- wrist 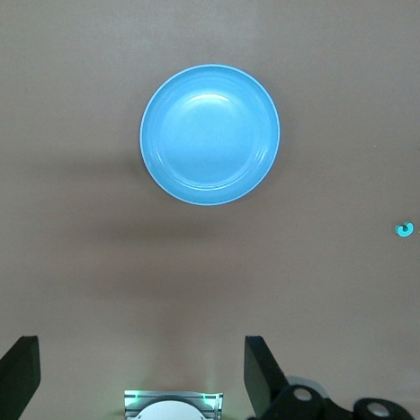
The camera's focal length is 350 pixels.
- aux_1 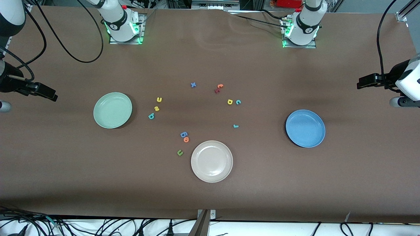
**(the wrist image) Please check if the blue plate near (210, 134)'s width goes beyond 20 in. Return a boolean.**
false

